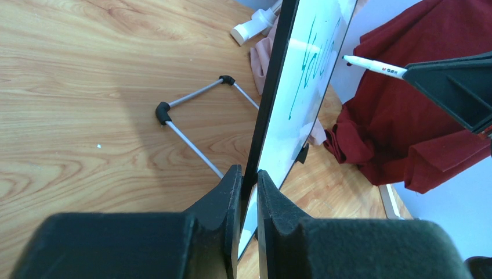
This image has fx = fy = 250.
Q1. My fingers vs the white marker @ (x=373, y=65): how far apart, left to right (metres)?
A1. 0.124 metres to the right.

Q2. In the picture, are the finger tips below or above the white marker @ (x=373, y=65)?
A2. Below.

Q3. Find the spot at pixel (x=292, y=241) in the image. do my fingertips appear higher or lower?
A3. Higher.

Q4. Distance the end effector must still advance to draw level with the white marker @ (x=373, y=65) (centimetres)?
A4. 14.4 centimetres.

